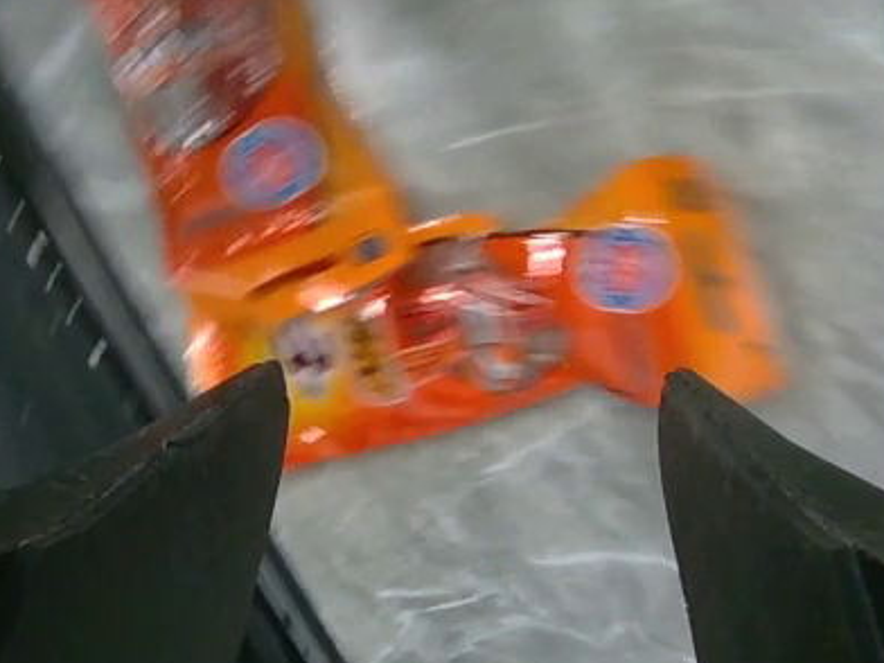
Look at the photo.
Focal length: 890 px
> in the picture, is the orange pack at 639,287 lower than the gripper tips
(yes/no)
No.
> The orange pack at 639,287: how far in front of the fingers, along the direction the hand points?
Roughly 7.5 cm.
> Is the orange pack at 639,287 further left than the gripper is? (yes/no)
No.
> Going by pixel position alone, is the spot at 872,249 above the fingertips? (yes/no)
Yes.
